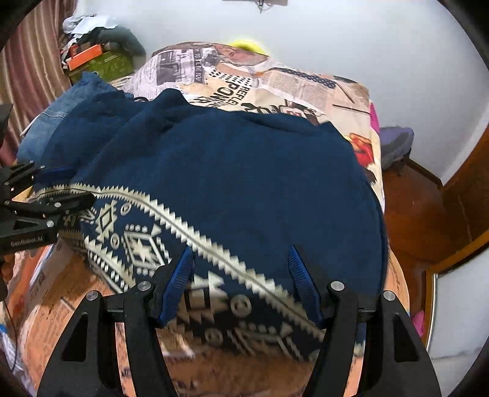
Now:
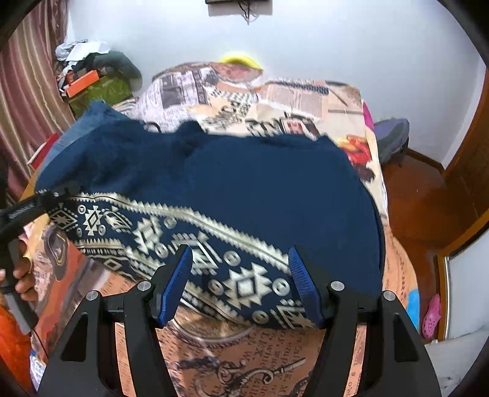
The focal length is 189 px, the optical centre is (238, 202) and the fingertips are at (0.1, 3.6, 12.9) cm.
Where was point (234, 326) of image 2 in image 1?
[187, 342]
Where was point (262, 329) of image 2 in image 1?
[220, 349]
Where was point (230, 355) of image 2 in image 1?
[181, 372]
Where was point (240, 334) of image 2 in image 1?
[196, 350]
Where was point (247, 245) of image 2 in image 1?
[204, 249]
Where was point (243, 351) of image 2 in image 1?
[196, 370]
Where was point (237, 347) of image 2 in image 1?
[190, 365]
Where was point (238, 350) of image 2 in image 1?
[190, 369]
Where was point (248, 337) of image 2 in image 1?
[203, 356]
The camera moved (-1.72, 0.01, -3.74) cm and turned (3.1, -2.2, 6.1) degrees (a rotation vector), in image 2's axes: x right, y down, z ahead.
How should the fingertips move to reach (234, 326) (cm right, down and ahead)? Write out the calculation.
Match in image 1: (187, 342)
Lens distortion: too large to triangulate
Depth by eye ≈ 14.0 cm
Right of the camera ≈ -0.3 cm
Down from the camera ≈ 11.0 cm
From the fingertips = (right, down, depth) − fingertips = (-0.3, 11.0, 14.0) − (0.1, 3.6, 12.9) = (-0.4, 7.4, 1.1) cm
Between the fingers? no
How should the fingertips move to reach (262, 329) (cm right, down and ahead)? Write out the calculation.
Match in image 1: (220, 349)
Lens distortion: too large to triangulate
Depth by eye ≈ 13.6 cm
Right of the camera ≈ 2.1 cm
Down from the camera ≈ 11.1 cm
From the fingertips = (right, down, depth) − fingertips = (2.1, 11.1, 13.6) − (0.1, 3.6, 12.9) = (2.0, 7.5, 0.7) cm
Between the fingers? no
